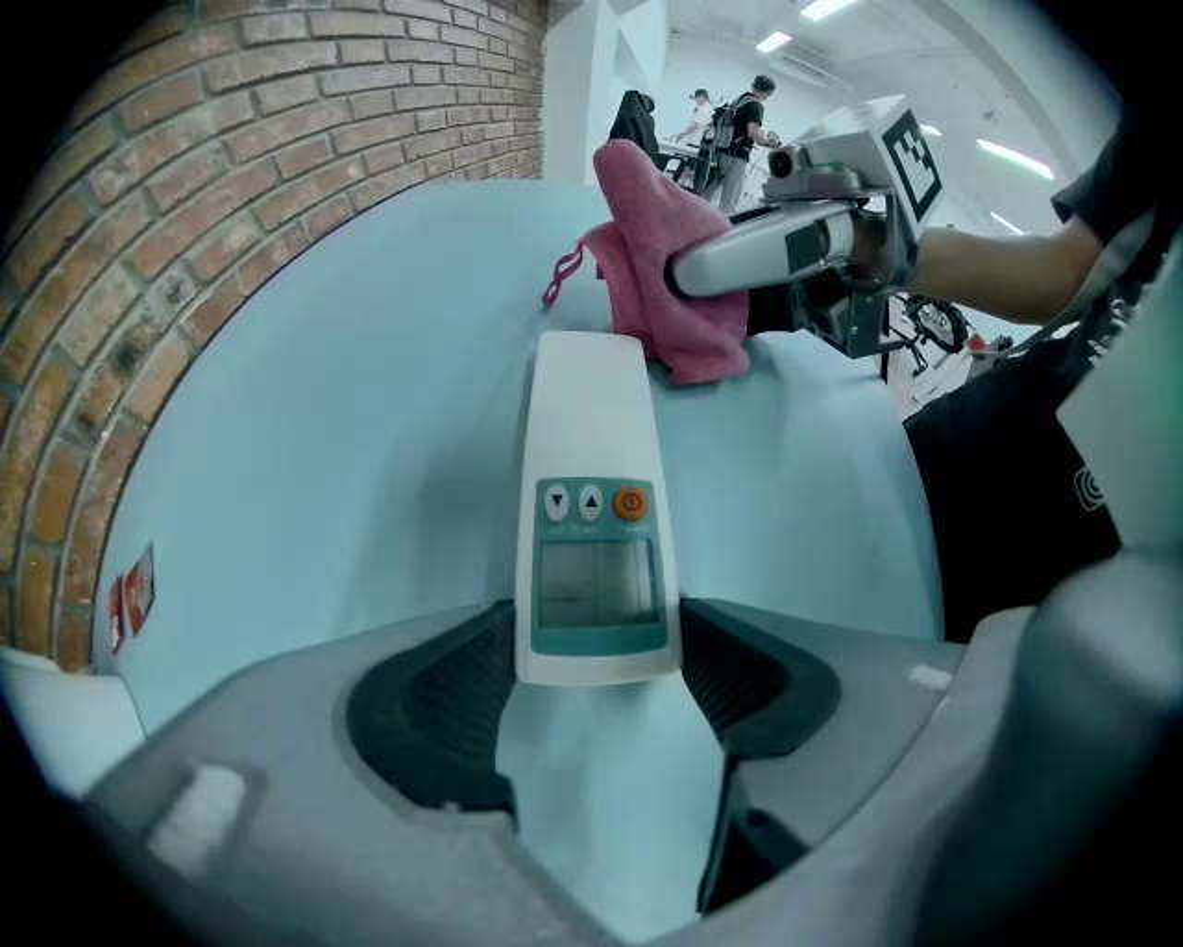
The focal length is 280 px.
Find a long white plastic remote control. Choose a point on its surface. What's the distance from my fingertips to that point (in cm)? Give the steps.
Where the fingertips would meet: pixel (618, 592), depth ≈ 11.0 cm
Long white plastic remote control: pixel (592, 483), depth ≈ 10.0 cm
Forward = object depth - fingertip depth = 10.0 - 11.0 = -1.0 cm
Right of the fingertips ≈ -1.0 cm
Down from the fingertips ≈ -4.6 cm
Straight-line distance = √(forward² + right² + down²) = √((-1.0)² + (-1.0)² + (-4.6)²) = 4.8 cm
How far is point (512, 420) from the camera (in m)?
0.13
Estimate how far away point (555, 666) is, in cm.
7.3
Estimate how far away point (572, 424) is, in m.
0.11
